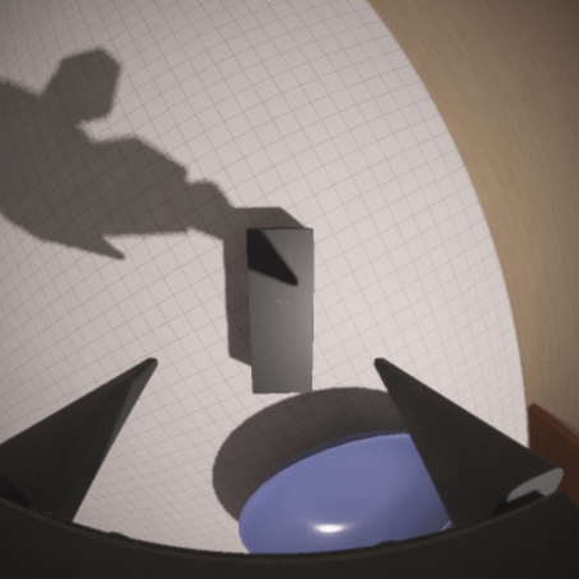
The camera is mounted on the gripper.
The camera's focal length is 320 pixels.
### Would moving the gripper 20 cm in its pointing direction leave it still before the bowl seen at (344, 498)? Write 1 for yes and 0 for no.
0

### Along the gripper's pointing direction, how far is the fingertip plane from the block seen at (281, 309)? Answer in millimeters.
56 mm

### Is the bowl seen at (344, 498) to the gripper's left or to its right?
right

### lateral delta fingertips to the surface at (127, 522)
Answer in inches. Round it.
6 in to the left

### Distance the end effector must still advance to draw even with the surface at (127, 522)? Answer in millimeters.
82 mm

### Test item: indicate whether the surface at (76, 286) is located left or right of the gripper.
left

